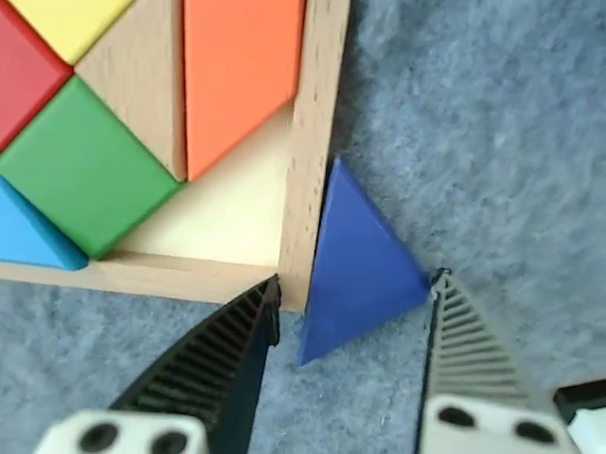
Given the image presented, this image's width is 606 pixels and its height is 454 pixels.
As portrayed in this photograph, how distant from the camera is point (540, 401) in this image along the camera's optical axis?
0.254 ft

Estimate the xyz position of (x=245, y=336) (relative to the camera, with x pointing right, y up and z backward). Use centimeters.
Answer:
(-1.4, -2.6, -10.2)

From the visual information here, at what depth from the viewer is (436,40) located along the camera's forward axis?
0.100 m

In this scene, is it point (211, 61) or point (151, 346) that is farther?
point (151, 346)

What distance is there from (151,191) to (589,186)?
0.370ft

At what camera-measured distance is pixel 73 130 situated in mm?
103

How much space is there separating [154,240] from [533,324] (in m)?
0.115

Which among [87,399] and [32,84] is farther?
[87,399]

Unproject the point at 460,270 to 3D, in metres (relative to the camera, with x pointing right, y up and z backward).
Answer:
(0.045, -0.013, -0.123)

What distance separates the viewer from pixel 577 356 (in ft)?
0.435

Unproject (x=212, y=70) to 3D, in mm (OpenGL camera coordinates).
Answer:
(-20, 35, -96)

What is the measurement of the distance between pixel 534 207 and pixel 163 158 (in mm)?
97

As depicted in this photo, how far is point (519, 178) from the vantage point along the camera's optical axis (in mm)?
111

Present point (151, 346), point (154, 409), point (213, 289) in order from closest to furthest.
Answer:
point (154, 409), point (213, 289), point (151, 346)

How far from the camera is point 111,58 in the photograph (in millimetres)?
96

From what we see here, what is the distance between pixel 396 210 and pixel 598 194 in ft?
0.171

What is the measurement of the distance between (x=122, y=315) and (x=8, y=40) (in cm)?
8.2

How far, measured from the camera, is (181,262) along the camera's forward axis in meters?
0.123

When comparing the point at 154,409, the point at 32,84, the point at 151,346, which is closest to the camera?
the point at 154,409

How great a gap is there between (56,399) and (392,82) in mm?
155

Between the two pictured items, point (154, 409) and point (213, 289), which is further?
point (213, 289)

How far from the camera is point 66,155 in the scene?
0.106m

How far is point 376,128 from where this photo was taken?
109mm
